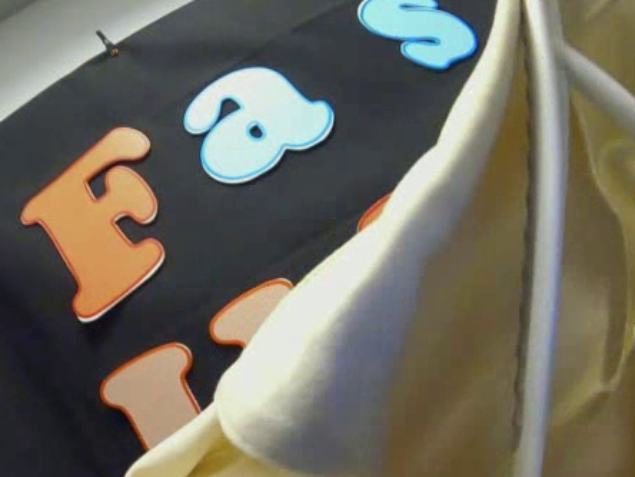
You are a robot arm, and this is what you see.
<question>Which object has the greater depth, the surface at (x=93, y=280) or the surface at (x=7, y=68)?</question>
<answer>the surface at (x=7, y=68)</answer>
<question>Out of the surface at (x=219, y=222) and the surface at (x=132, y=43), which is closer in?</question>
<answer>the surface at (x=219, y=222)</answer>
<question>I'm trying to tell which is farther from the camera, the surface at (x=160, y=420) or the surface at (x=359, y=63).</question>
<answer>the surface at (x=359, y=63)</answer>
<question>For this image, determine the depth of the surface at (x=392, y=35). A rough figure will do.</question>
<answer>71 centimeters</answer>
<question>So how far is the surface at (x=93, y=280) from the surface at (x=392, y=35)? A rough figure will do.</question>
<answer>68 centimeters</answer>
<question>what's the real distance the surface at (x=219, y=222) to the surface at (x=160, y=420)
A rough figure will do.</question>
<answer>34 centimeters</answer>
